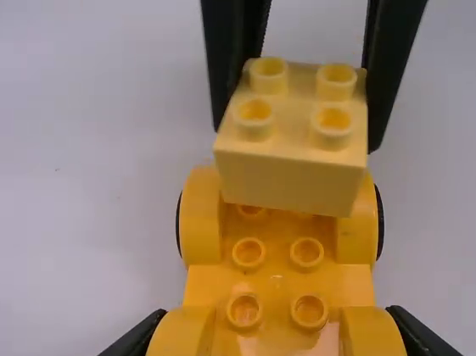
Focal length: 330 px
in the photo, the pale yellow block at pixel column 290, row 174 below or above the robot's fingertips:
above
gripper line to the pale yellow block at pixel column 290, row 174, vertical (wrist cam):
47 mm up
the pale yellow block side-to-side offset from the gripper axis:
2 mm to the right
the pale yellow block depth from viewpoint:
73 mm
